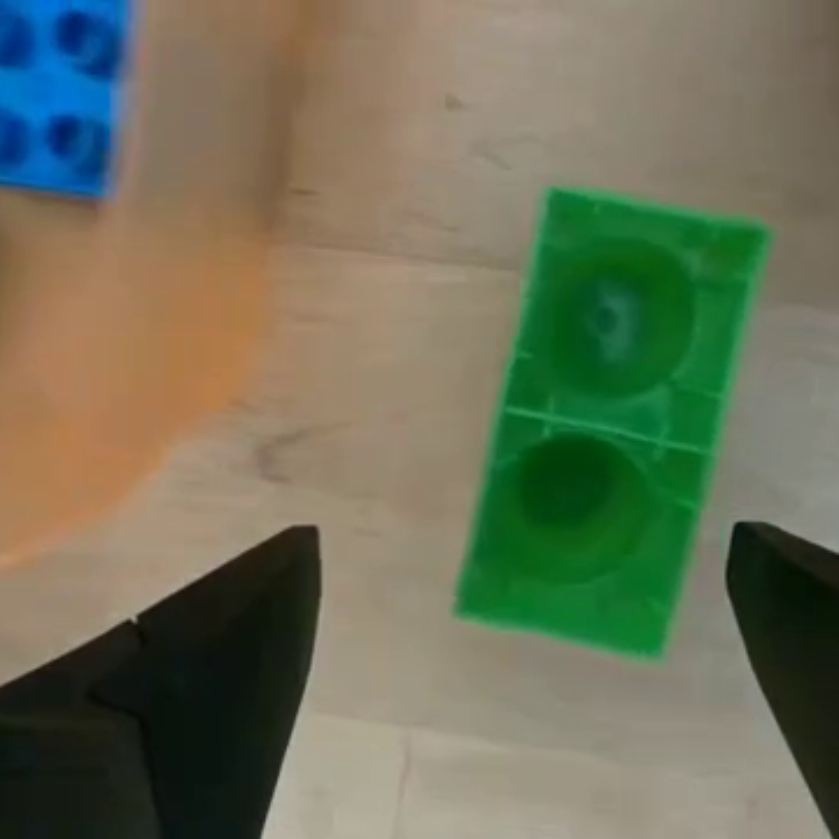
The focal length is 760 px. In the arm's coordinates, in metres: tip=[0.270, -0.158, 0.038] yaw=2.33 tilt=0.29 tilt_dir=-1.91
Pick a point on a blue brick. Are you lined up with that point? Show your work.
Blue brick: at (38, 47)
Where the gripper would land: (529, 500)
Gap right in the image ≈ -0.080 m
Gap up in the image ≈ 0.077 m
Image right, in the arm's axes = (cos(yaw), sin(yaw)) = (cos(2.33), sin(2.33)) = (-0.688, 0.725)
Image up, in the arm's axes = (-sin(yaw), cos(yaw)) = (-0.725, -0.688)
Move = gap right × image right + gap up × image up = -0.080 × (-0.688, 0.725) + 0.077 × (-0.725, -0.688) = (-0.001, -0.111) m
Target = tip + move = (0.270, -0.158) + (-0.001, -0.111) = (0.269, -0.269) m
Length of the move = √((-0.001)² + (-0.111)²) = 0.111 m
Lined up (within 0.02 m)? 0.111 ≥ 0.02, so no
